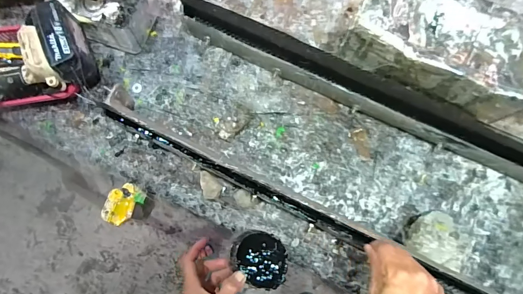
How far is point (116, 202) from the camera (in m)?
0.684
